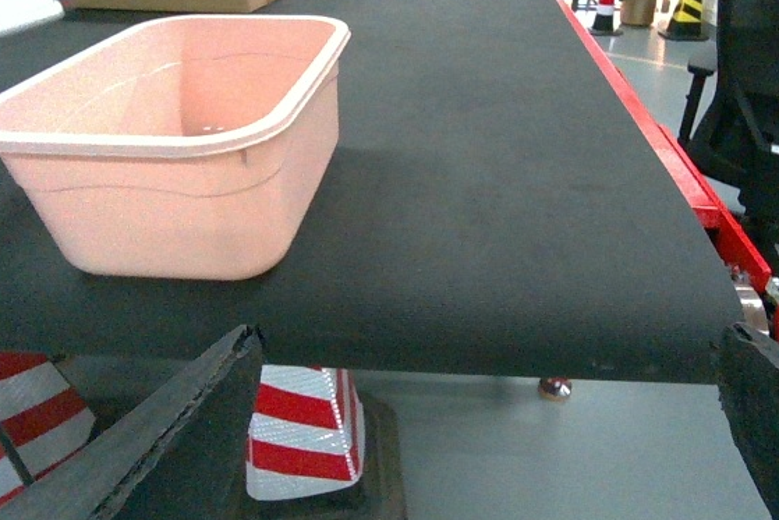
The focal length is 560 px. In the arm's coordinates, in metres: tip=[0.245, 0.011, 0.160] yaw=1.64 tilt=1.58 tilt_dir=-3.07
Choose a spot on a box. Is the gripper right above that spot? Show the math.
Box: pixel (174, 188)
Spot straight below the gripper: below the image
Offset right in the image ≈ -0.198 m
Offset up in the image ≈ 0.275 m
Image right, in the arm's axes = (cos(yaw), sin(yaw)) = (cos(1.64), sin(1.64)) = (-0.069, 0.998)
Image up, in the arm's axes = (-sin(yaw), cos(yaw)) = (-0.998, -0.069)
Move = offset right * image right + offset up * image up = -0.198 * (-0.069, 0.998) + 0.275 * (-0.998, -0.069) = (-0.261, -0.217) m
New position = tip + move = (0.245, 0.011) + (-0.261, -0.217) = (-0.016, -0.206) m
Distance to move = sqrt((-0.261)^2 + (-0.217)^2) = 0.339 m
Lined up (within 0.02 m)? 0.339 >= 0.02, so no
